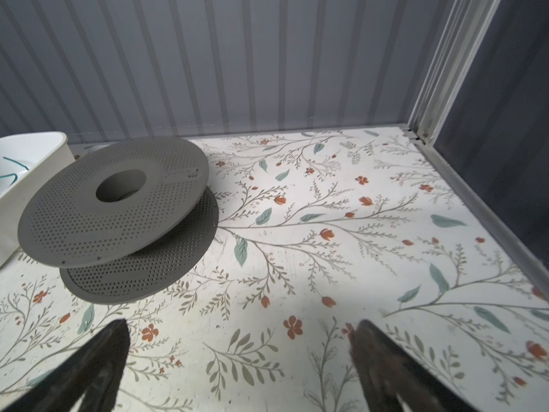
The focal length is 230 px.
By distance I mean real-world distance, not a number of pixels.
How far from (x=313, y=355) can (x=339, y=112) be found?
15.80 inches

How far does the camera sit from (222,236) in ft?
0.893

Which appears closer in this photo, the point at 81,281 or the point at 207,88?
the point at 81,281

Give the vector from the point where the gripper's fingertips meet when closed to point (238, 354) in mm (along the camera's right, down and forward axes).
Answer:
(-16, 65, 95)

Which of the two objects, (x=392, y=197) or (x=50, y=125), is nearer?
(x=392, y=197)

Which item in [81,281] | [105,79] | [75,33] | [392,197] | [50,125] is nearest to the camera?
[81,281]

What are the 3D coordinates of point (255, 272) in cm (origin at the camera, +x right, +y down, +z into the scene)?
(-2.2, 6.5, 24.0)

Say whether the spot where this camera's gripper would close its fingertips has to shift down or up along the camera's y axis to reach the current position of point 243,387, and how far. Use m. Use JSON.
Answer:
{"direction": "down", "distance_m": 0.079}

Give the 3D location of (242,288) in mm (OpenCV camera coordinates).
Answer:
(-33, 76, 228)

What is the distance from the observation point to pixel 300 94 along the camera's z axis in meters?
0.436

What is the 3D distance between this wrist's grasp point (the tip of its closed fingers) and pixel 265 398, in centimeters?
11.3

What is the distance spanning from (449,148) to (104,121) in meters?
0.660

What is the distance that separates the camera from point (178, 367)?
0.180m

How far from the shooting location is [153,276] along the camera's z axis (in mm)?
233

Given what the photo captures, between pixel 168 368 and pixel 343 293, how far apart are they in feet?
0.535

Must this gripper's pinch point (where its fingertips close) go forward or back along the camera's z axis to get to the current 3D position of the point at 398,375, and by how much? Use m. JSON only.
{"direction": "back", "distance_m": 0.020}

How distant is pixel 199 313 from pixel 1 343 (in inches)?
7.39

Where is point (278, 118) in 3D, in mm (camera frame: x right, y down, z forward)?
(5, -165, 465)

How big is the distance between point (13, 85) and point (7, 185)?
0.722 feet

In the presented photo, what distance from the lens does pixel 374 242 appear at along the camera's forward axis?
0.267 meters

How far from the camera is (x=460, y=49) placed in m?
0.382

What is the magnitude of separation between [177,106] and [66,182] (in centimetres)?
25.9

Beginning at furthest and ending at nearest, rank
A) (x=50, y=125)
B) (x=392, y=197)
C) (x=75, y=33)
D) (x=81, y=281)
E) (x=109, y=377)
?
1. (x=50, y=125)
2. (x=75, y=33)
3. (x=392, y=197)
4. (x=81, y=281)
5. (x=109, y=377)

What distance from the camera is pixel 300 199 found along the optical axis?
314 millimetres

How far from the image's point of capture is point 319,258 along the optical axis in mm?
253

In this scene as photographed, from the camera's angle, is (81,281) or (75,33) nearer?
(81,281)

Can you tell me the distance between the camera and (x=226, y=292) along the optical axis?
0.736 feet
